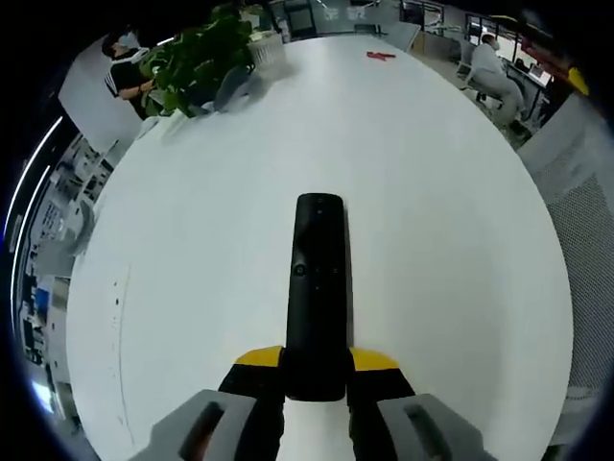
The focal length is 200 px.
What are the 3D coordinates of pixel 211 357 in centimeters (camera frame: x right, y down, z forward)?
(-9.2, 9.6, 13.9)

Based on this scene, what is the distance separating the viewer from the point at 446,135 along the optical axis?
7.83 inches

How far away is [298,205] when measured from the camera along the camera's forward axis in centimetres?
15.5

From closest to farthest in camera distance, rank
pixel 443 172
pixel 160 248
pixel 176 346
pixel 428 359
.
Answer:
pixel 428 359, pixel 176 346, pixel 443 172, pixel 160 248

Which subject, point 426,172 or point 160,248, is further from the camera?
point 160,248

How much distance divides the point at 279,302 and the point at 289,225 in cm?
6.7

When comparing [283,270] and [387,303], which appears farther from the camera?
[283,270]

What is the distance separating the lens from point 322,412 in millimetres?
111

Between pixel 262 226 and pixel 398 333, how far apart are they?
14.7 centimetres

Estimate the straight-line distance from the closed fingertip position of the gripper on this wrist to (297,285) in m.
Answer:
0.028

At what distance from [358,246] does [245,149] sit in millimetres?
204

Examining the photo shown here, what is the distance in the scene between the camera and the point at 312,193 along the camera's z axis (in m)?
0.153

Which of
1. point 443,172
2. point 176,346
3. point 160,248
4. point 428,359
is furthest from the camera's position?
point 160,248

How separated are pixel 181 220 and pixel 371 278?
0.226m

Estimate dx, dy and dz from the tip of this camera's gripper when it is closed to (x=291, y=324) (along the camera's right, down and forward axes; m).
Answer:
(-0.014, -0.003, -0.006)

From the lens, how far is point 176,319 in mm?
159

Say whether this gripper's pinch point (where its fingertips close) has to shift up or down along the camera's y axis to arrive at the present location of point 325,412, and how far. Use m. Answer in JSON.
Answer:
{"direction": "down", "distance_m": 0.069}

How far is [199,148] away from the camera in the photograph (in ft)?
0.911

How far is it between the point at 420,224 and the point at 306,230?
9.8 cm

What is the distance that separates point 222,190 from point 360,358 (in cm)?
22.1

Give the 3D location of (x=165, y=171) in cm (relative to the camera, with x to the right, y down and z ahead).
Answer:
(-28.1, -13.9, 27.7)

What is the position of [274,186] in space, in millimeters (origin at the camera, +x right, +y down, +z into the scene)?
(-44, -62, 201)

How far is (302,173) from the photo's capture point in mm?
201

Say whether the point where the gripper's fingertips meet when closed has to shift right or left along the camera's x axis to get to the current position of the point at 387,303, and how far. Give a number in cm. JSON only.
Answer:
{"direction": "right", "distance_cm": 5.3}

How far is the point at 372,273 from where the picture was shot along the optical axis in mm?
148

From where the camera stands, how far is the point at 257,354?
3.58 inches

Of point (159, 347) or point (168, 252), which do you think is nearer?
point (159, 347)
